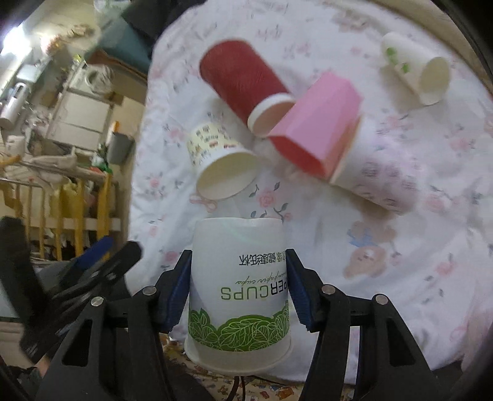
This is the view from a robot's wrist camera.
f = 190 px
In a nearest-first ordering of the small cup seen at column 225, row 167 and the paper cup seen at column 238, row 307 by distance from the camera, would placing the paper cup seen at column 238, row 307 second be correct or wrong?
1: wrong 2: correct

1

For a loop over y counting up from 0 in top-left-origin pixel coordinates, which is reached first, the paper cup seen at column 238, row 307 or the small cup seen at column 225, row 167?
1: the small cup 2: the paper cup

1

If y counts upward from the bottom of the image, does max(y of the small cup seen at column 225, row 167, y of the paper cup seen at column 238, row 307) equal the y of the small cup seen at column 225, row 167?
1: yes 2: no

1

